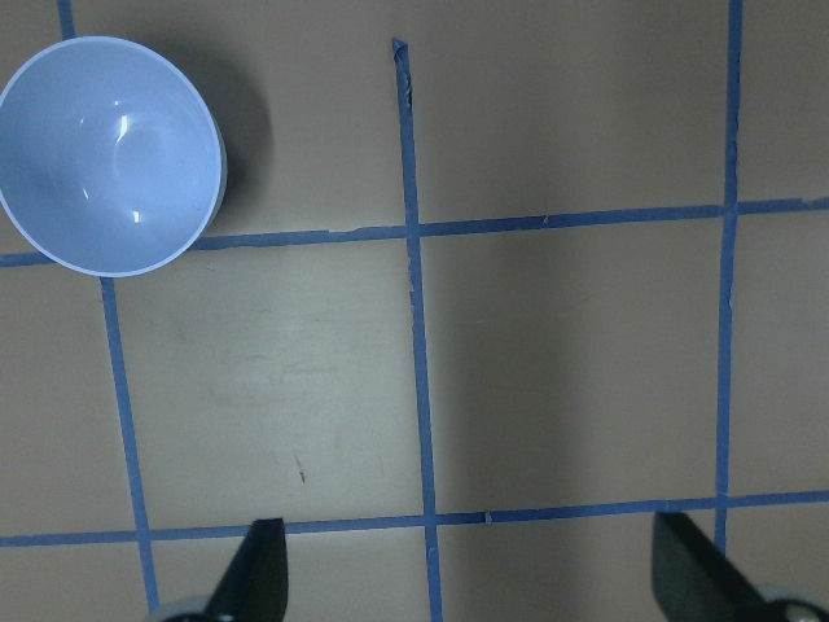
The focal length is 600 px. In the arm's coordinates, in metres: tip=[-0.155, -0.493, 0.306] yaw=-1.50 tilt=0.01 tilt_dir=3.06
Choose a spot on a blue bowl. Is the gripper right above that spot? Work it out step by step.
Blue bowl: pixel (113, 162)
Spot straight below the gripper: (437, 335)
Gap right in the picture ≈ -0.238 m
Gap up in the picture ≈ 0.138 m
Picture right, in the arm's axes = (cos(yaw), sin(yaw)) = (cos(-1.50), sin(-1.50)) = (0.071, -0.997)
Picture up, in the arm's axes = (-sin(yaw), cos(yaw)) = (0.997, 0.071)
Move = gap right × picture right + gap up × picture up = -0.238 × (0.071, -0.997) + 0.138 × (0.997, 0.071) = (0.121, 0.247) m
Target = tip + move = (-0.155, -0.493) + (0.121, 0.247) = (-0.034, -0.246) m
Length of the move = √(0.121² + 0.247²) = 0.275 m
Lined up (within 0.02 m)? 0.275 ≥ 0.02, so no
